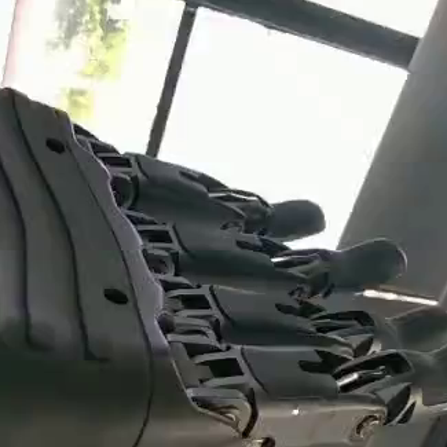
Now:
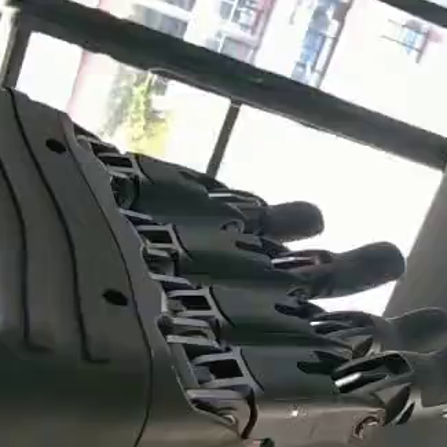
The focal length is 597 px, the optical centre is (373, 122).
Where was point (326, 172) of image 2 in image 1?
[289, 78]
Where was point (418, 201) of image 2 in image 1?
[383, 103]
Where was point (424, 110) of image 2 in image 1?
[388, 9]
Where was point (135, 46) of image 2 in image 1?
out of view
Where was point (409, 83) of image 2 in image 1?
out of view
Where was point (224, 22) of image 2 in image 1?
out of view
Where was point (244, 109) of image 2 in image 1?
[201, 12]
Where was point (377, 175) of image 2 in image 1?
[342, 77]
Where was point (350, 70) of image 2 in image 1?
out of view
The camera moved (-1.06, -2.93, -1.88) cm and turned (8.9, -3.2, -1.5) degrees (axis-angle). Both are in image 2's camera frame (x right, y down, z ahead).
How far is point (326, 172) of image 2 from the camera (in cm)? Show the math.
In image 1: (289, 78)
Lens distortion: small
Corrected for the turn = (289, 78) rotated by (-8.9, 3.2, 1.5) degrees = (323, 169)
Shift in x = 323 - 326 = -3 px, too small to triangulate
Depth by eye ~ 322.1 cm
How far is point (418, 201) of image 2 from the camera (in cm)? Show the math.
In image 1: (383, 103)
Lens distortion: small
Corrected for the turn = (383, 103) rotated by (-8.9, 3.2, 1.5) degrees = (416, 197)
Shift in y = 197 - 201 = -4 px, too small to triangulate
Depth by eye ~ 330.4 cm
